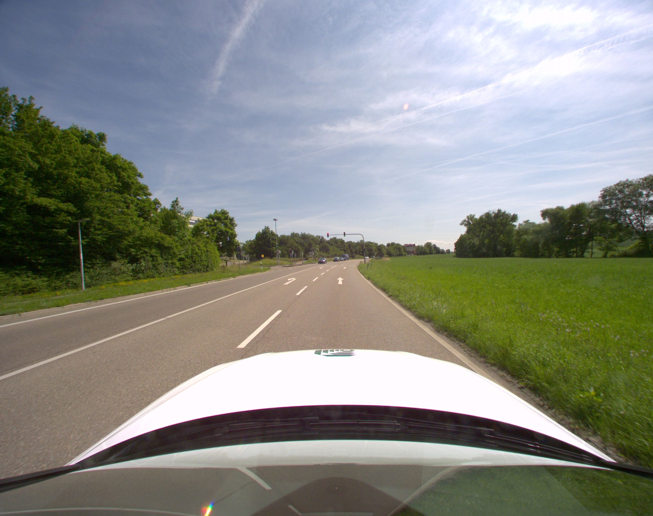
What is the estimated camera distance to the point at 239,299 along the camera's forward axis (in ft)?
30.1

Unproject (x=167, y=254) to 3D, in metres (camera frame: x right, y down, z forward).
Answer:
(-16.02, -0.22, 23.86)

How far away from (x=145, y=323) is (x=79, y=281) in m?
14.6

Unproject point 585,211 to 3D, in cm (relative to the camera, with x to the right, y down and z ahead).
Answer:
(8091, -1416, 7773)

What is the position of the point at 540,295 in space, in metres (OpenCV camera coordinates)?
(6.67, 1.24, 7.78)

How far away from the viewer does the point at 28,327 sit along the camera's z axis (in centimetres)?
584

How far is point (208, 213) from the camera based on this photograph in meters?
37.1

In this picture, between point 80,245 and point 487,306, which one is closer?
point 487,306

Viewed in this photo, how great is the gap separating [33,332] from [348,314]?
723 cm

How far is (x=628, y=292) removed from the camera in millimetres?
7115

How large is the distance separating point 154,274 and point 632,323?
27403 mm

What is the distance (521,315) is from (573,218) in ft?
348

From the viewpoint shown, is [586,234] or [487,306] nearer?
[487,306]

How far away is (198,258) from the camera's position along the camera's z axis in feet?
92.1

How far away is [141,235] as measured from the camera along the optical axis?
20.8 m

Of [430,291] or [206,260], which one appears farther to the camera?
[206,260]

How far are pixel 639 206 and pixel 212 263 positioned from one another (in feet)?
299

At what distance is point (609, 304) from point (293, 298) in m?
8.96

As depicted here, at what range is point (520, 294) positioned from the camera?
27.2 feet

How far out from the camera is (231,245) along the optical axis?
127 feet

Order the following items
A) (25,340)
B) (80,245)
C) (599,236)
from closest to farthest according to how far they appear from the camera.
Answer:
(25,340) < (80,245) < (599,236)

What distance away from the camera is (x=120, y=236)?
17.8 meters

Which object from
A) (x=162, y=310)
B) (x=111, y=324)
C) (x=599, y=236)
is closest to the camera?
(x=111, y=324)
